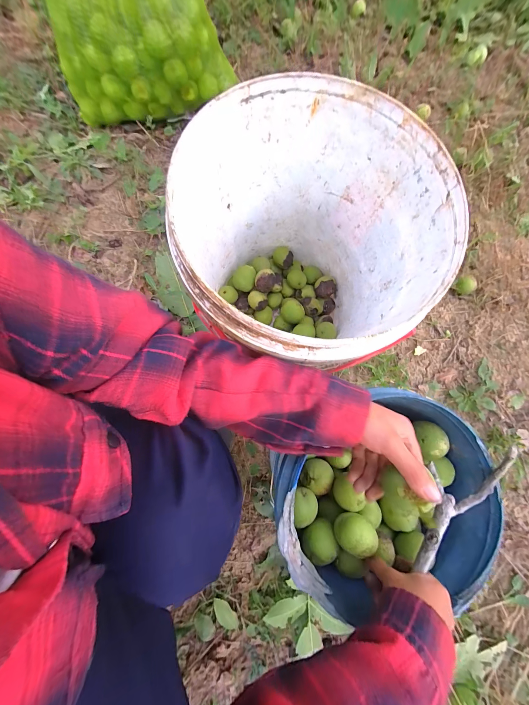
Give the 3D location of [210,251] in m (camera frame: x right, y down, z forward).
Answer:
(-0.088, -0.164, 0.412)

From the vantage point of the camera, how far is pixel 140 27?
0.540 meters

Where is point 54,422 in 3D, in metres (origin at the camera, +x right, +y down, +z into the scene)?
(-0.130, 0.043, 0.156)

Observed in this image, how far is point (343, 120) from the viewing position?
12.32 inches

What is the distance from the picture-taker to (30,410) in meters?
0.143

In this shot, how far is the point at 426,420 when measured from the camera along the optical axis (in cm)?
35.3

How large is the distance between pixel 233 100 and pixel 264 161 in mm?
99

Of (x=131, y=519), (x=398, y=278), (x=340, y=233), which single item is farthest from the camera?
(x=340, y=233)

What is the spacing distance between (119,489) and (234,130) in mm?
387

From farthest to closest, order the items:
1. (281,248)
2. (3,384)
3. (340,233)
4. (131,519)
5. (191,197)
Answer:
(281,248) → (340,233) → (191,197) → (131,519) → (3,384)

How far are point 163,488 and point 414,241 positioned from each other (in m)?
0.396

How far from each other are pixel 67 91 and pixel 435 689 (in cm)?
137.9

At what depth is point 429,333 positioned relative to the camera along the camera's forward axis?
0.622 meters

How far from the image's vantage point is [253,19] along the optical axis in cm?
83.9

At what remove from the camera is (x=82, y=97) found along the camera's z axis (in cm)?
65.1

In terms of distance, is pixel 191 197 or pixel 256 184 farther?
pixel 256 184

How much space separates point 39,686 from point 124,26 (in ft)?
3.219

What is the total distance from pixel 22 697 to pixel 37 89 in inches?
48.40

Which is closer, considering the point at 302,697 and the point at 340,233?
the point at 302,697

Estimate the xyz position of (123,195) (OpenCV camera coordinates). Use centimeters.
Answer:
(-39.0, -43.5, 70.1)

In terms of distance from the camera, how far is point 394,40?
2.732ft

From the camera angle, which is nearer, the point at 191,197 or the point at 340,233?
the point at 191,197

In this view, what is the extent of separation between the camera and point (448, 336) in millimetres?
609
